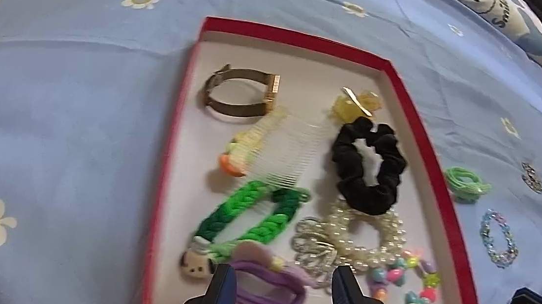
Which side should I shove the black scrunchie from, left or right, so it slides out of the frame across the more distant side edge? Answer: right
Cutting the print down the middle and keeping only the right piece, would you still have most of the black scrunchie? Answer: yes
